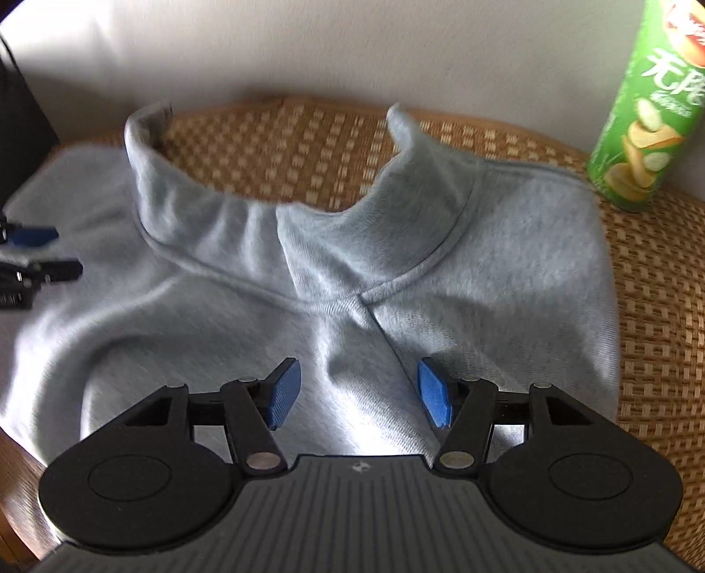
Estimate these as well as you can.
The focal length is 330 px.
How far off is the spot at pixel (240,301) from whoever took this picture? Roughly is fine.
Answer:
172 mm
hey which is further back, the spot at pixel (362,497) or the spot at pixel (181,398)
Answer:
the spot at pixel (181,398)
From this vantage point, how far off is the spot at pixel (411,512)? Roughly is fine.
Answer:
46 mm
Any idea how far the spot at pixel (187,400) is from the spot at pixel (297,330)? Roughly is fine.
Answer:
86 mm
